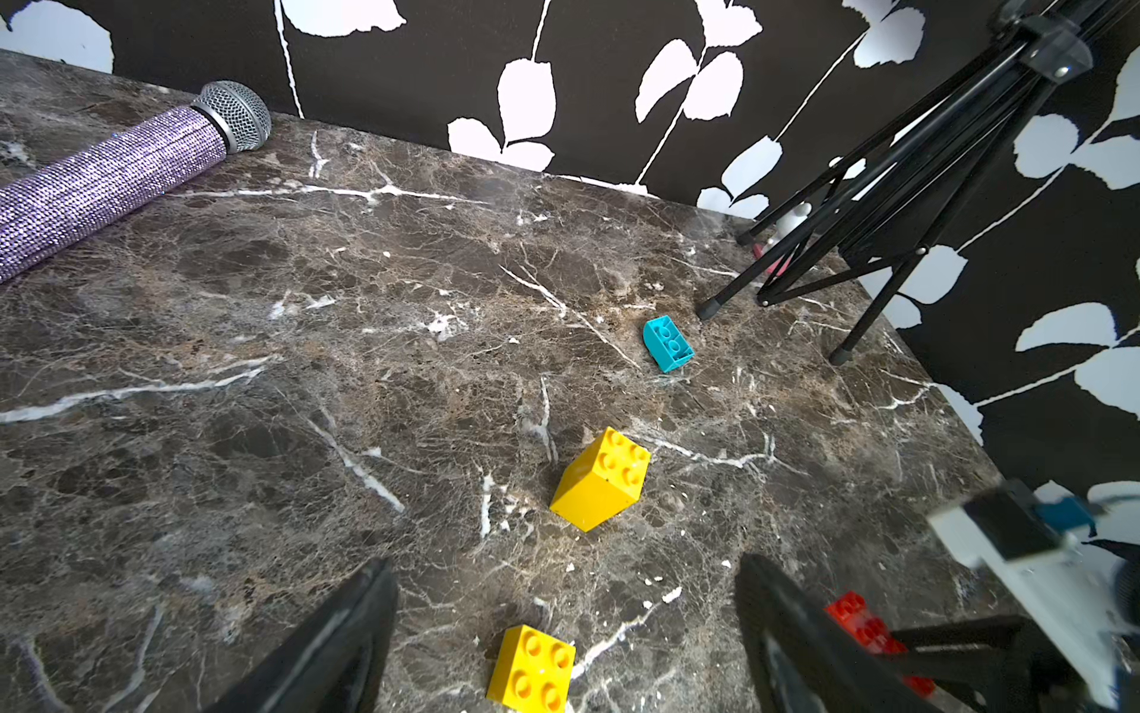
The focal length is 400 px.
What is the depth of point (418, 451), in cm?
27.6
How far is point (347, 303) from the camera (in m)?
0.318
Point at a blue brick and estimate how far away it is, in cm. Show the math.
Pixel: (671, 350)
Opposite edges: (651, 319), (680, 365)
Apparent size = √((680 − 651)² + (365 − 319)²) = 54 px
Physical size ≈ 5.2 cm
Depth = focal length × physical size ÷ apparent size = 400 × 5.2 ÷ 54 = 38.5 cm
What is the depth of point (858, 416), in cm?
48.3
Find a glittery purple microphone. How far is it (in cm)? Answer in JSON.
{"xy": [89, 189], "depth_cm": 25.9}
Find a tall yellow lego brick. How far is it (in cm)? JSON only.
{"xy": [603, 479], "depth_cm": 23.0}
